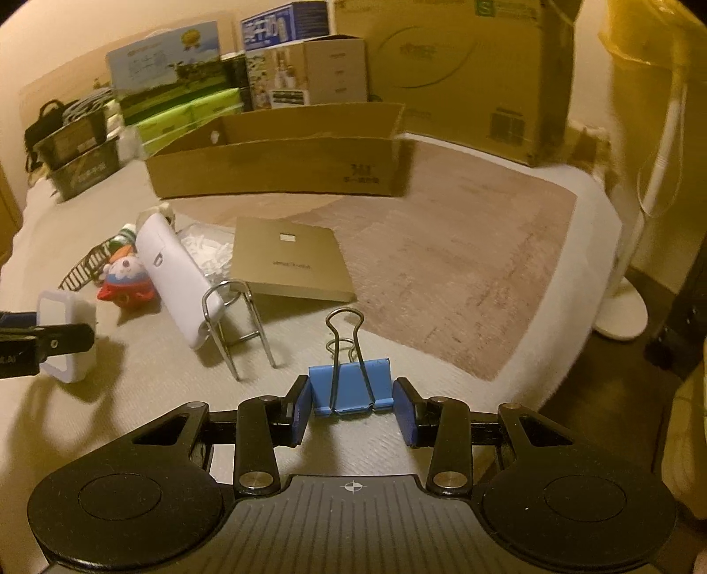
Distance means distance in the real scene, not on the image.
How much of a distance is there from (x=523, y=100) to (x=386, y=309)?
379mm

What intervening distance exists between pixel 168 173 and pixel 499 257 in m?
0.410

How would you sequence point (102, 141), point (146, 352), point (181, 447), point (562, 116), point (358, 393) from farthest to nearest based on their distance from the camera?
point (102, 141), point (562, 116), point (146, 352), point (358, 393), point (181, 447)

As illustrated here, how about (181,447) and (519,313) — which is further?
(519,313)

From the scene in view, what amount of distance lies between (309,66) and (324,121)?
102 mm

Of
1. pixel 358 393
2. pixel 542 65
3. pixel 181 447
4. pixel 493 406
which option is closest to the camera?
pixel 181 447

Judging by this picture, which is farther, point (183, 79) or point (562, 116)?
point (183, 79)

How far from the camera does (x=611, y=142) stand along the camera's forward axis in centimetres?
67.6

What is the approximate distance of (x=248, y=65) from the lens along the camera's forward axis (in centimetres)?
62.5

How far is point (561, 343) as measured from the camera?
21.4 centimetres

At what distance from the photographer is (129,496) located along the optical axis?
4.3 centimetres

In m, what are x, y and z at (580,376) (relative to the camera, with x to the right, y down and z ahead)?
(0.580, 0.182, 0.685)

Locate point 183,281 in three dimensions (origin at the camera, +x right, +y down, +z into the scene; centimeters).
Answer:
(-11.4, -1.6, 20.0)

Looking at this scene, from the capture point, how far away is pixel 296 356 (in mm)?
204

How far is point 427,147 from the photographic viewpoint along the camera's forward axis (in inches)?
18.13

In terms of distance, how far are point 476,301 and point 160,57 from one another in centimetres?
80.6

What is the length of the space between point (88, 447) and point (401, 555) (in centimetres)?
22.6

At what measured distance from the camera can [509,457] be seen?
0.219 feet

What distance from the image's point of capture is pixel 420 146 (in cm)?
46.3

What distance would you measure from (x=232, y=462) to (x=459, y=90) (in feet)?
1.752

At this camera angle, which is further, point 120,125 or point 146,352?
point 120,125

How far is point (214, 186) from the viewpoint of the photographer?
0.372 meters

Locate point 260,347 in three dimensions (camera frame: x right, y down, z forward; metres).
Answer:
(-0.062, 0.028, 0.212)
